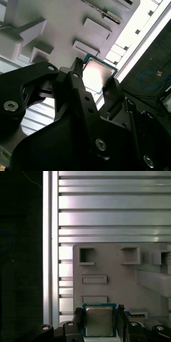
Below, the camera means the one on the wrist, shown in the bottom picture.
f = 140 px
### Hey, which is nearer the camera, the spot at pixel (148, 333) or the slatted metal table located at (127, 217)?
The spot at pixel (148, 333).

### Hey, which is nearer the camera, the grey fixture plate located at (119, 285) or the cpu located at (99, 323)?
The cpu.

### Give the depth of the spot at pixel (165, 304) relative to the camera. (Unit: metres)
About 0.315 metres.

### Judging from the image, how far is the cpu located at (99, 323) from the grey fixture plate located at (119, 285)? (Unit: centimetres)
About 18.0 centimetres.

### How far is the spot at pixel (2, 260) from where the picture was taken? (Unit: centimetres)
About 120.1 centimetres.

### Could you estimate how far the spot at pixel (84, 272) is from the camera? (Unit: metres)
About 0.322 metres.

